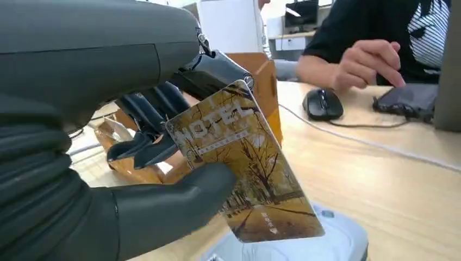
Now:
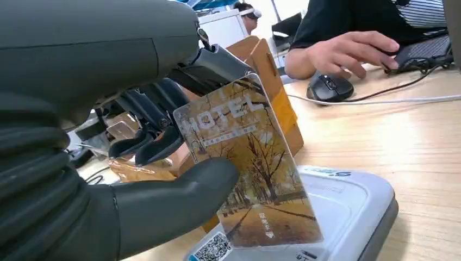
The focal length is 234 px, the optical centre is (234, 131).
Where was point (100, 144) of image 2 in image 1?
hidden
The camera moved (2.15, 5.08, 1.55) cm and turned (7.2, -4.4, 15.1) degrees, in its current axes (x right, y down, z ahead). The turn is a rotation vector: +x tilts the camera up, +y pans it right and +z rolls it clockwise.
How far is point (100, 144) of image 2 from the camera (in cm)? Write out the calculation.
Match in image 1: hidden, so can't triangulate
Depth: about 82.3 cm
